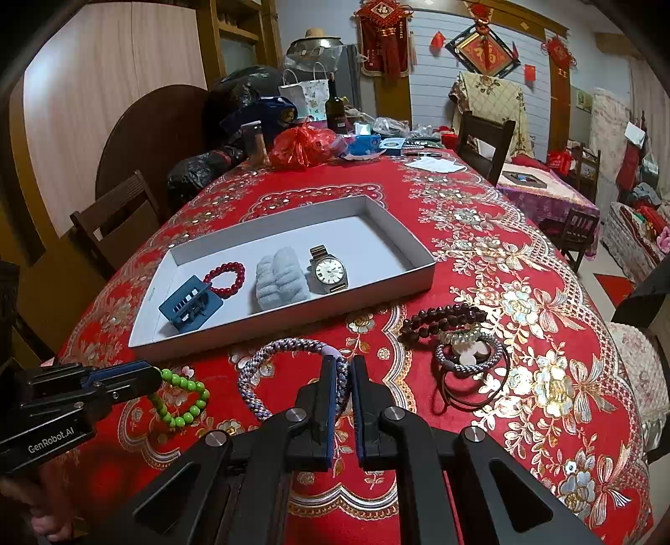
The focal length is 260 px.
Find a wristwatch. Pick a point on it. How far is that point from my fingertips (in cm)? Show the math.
Where the fingertips would meet: at (339, 369), depth ≈ 12.9 cm
Wristwatch: at (329, 271), depth ≈ 28.1 cm
Ahead = object depth - fingertip depth = 28.1 - 12.9 = 15.2 cm
Right of the fingertips ≈ -0.9 cm
Down from the fingertips ≈ -6.6 cm
Total distance = √(ahead² + right² + down²) = √(15.2² + (-0.9)² + (-6.6)²) = 16.6 cm
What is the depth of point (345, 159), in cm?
72.9
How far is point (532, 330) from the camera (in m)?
0.21
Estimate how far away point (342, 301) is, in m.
0.24
